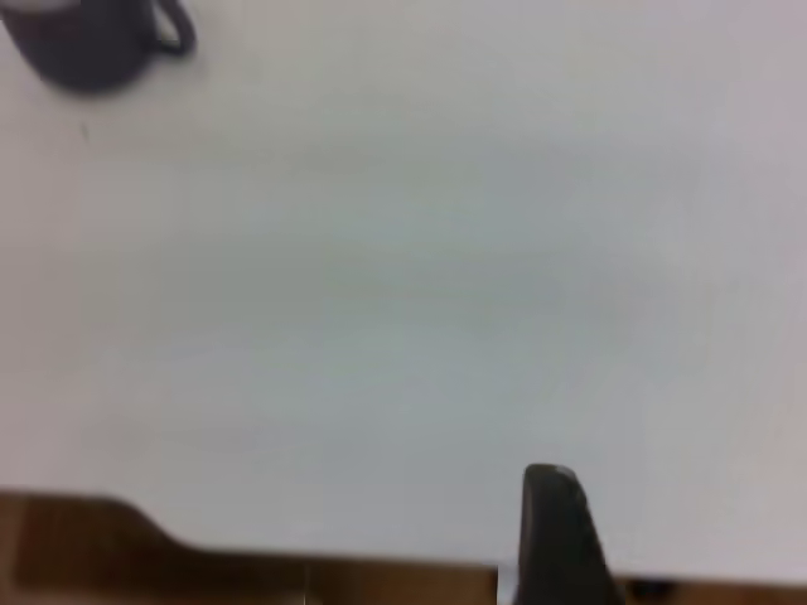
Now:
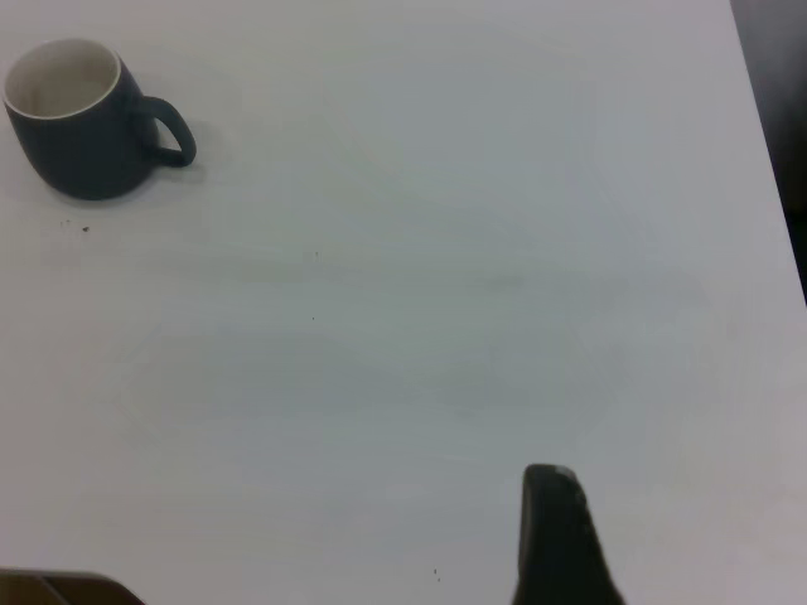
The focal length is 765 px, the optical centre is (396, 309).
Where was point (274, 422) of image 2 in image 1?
[289, 333]
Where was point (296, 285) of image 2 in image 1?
[308, 187]
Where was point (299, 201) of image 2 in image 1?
[309, 93]
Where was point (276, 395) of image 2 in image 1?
[290, 304]
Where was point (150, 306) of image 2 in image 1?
[156, 211]
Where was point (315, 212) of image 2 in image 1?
[327, 106]
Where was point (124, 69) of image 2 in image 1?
out of view
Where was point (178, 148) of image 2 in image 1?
[177, 34]
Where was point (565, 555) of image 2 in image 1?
on the gripper
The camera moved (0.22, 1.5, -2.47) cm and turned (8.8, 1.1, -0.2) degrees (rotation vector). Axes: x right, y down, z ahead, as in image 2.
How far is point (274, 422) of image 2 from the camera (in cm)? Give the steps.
In image 1: (289, 333)
Lens distortion: small
Without the rotation = (289, 333) rotated by (-8.8, -1.1, 0.2) degrees = (272, 452)
Parallax in y = 452 - 422 = 30 px
Pixels from centre = 452 - 309 = 143 px
Depth = (focal length * move down - pixels from centre * move ahead) / parallax = (765 * 1.5 - 143 * (-2.47)) / 30 = (1147.5 - (-353.21)) / 30 = 1500.71 / 30 = 50.0 cm
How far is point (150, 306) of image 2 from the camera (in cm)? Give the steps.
In image 1: (156, 211)
Lens distortion: small
Without the rotation = (156, 211) rotated by (-8.8, -1.1, 0.2) degrees = (142, 328)
Parallax in y = 328 - 306 = 22 px
Pixels from centre = 328 - 309 = 19 px
Depth = (focal length * move down - pixels from centre * move ahead) / parallax = (765 * 1.5 - 19 * (-2.47)) / 22 = (1147.5 - (-46.93)) / 22 = 1194.43 / 22 = 54.3 cm
